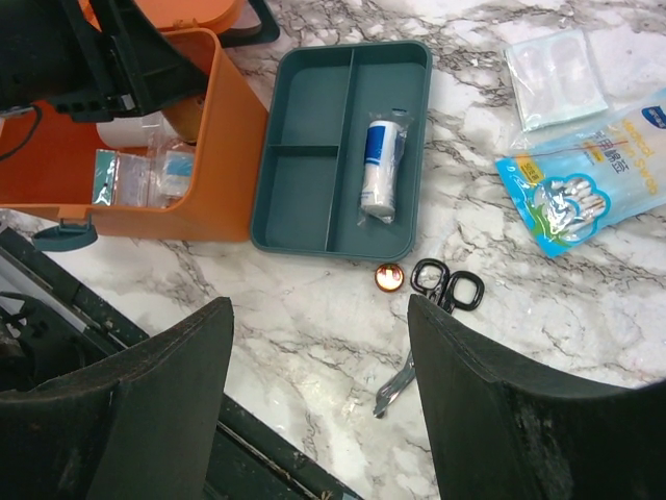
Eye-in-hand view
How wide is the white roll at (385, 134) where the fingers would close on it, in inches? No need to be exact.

Roughly 1 in.

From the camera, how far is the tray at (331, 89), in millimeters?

It's roughly 430 mm from the lens.

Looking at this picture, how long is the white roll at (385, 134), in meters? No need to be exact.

My estimate is 0.09 m.

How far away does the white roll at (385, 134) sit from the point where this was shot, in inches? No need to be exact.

15 in or so.

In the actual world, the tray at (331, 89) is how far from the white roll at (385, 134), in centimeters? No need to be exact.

I'd say 10 cm.

